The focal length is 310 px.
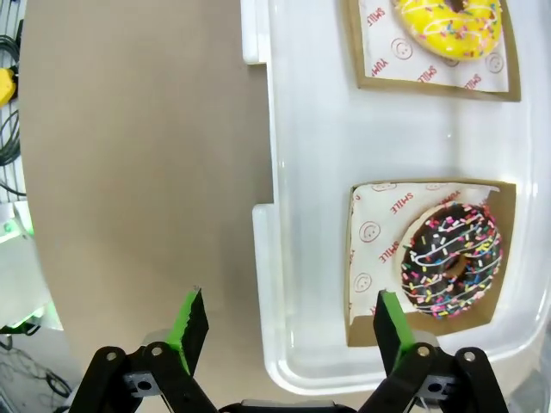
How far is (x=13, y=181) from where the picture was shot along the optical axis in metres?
0.394

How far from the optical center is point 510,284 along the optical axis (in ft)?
0.820

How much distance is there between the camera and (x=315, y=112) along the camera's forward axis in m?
0.218

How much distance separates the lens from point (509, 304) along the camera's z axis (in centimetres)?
25.6

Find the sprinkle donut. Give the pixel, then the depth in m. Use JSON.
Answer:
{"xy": [451, 258], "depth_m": 0.206}

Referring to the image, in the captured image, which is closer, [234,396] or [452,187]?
[452,187]

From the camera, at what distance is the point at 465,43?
175mm

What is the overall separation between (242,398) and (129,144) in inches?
11.01

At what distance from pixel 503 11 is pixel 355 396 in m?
0.400

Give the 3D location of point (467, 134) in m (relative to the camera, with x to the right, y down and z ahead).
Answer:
(0.156, -0.065, 0.217)

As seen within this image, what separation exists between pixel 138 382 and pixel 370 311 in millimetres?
207

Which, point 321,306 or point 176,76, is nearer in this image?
point 176,76

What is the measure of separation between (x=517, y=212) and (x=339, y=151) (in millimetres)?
185

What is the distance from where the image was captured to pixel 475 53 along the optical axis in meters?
0.178

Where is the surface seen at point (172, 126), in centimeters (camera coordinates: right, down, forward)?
(-8.2, -6.9, 23.2)

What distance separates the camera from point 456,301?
21.2 centimetres

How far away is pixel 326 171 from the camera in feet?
0.748
